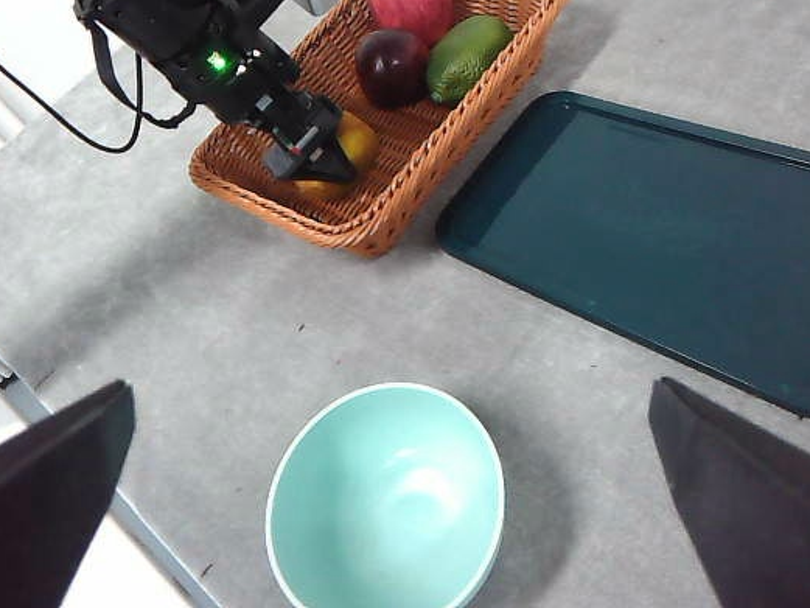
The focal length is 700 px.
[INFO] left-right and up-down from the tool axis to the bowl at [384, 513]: Left by 0.004 m, down by 0.209 m.
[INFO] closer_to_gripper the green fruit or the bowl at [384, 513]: The bowl.
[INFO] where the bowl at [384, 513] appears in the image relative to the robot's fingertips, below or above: Below.
